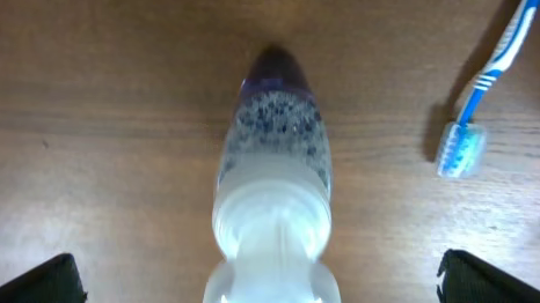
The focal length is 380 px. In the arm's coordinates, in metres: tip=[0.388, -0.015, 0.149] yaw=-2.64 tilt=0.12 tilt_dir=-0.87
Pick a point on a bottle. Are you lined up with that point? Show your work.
Bottle: at (270, 300)
Where the gripper would land: (262, 273)
Offset right in the image ≈ 0.002 m
Offset up in the image ≈ -0.003 m
Image right, in the arm's axes = (cos(yaw), sin(yaw)) = (cos(-2.64), sin(-2.64)) = (-0.877, -0.481)
Image up, in the arm's axes = (-sin(yaw), cos(yaw)) = (0.481, -0.877)
Move = offset right · image right + offset up · image up = 0.002 · (-0.877, -0.481) + (-0.003) · (0.481, -0.877) = (-0.003, 0.002) m
Goal = tip + move = (0.388, -0.015) + (-0.003, 0.002) = (0.385, -0.013) m
Distance to move = √((-0.003)² + 0.002²) = 0.004 m
Lined up (within 0.02 m)? 0.004 < 0.02, so yes
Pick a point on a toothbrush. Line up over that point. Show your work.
Toothbrush: at (464, 137)
Where the gripper would land: (262, 273)
Offset right in the image ≈ 0.120 m
Offset up in the image ≈ -0.011 m, after correcting for the viewing angle (in raw pixels, the point is above the landing spot)
Image right, in the arm's axes = (cos(yaw), sin(yaw)) = (cos(-2.64), sin(-2.64)) = (-0.877, -0.481)
Image up, in the arm's axes = (-sin(yaw), cos(yaw)) = (0.481, -0.877)
Move = offset right · image right + offset up · image up = 0.120 · (-0.877, -0.481) + (-0.011) · (0.481, -0.877) = (-0.111, -0.048) m
Goal = tip + move = (0.388, -0.015) + (-0.111, -0.048) = (0.277, -0.063) m
Distance to move = √((-0.111)² + (-0.048)²) = 0.121 m
Lined up before moving (within 0.02 m)? 0.121 ≥ 0.02, so no
